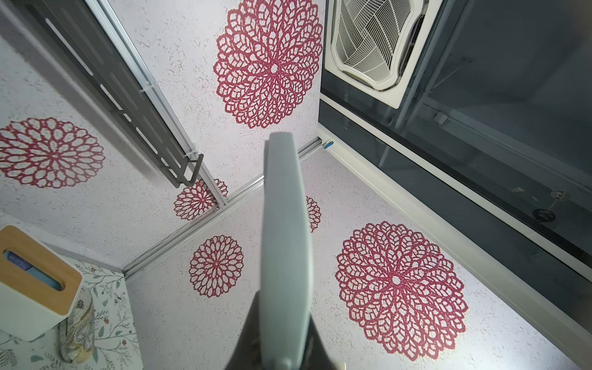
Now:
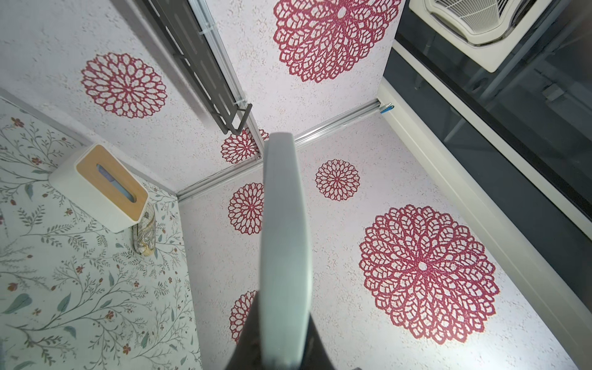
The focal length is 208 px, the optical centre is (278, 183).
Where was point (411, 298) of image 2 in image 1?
[396, 317]
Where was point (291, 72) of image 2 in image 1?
[238, 121]
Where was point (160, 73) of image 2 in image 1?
[95, 134]
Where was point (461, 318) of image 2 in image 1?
[443, 323]
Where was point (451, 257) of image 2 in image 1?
[417, 264]
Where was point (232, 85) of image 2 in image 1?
[180, 138]
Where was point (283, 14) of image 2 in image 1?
[223, 71]
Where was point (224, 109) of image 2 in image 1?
[173, 162]
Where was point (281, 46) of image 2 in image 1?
[225, 99]
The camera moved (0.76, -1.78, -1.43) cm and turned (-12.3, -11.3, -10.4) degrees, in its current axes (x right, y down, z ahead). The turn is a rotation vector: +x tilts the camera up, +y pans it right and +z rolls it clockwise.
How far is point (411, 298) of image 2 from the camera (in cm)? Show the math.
In image 1: (396, 317)
Lens distortion: small, but non-square pixels can throw off triangulation
Depth ≈ 63.7 cm
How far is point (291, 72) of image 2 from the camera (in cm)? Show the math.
In image 1: (238, 121)
Lens distortion: small, but non-square pixels can throw off triangulation
Depth ≈ 64.0 cm
